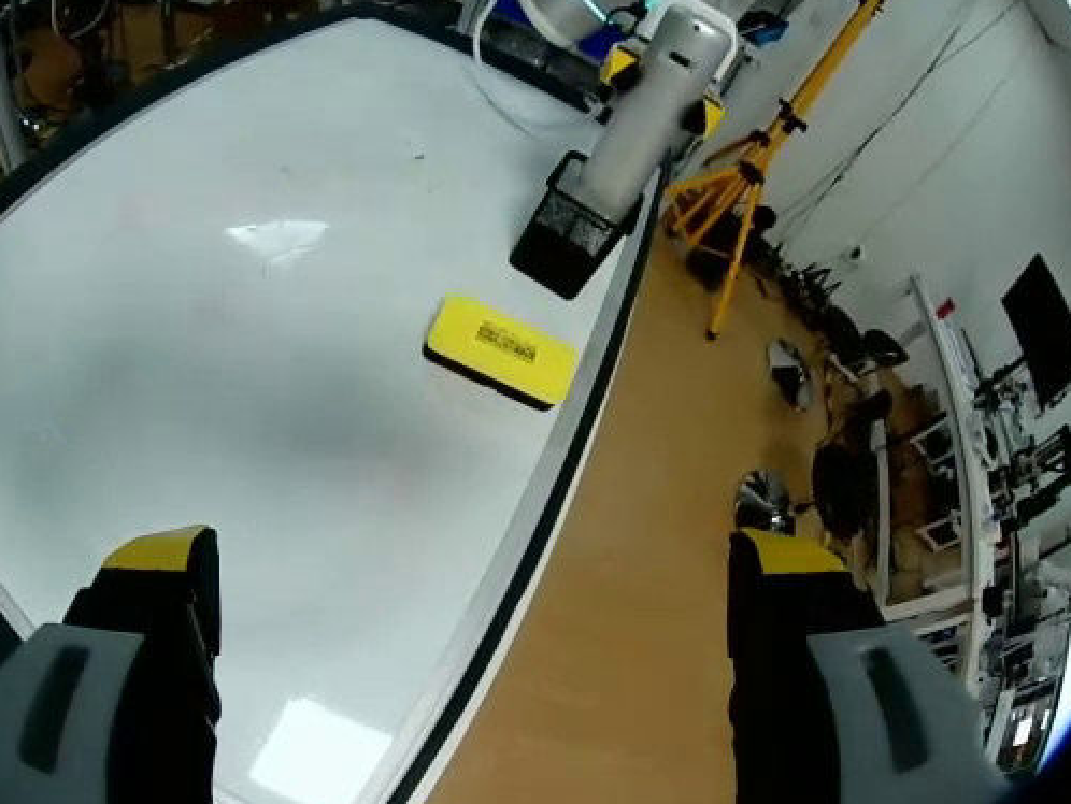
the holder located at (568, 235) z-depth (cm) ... 37
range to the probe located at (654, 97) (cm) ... 26
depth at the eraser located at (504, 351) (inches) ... 13
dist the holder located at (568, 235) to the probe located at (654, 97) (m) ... 0.14
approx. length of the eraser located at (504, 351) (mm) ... 111
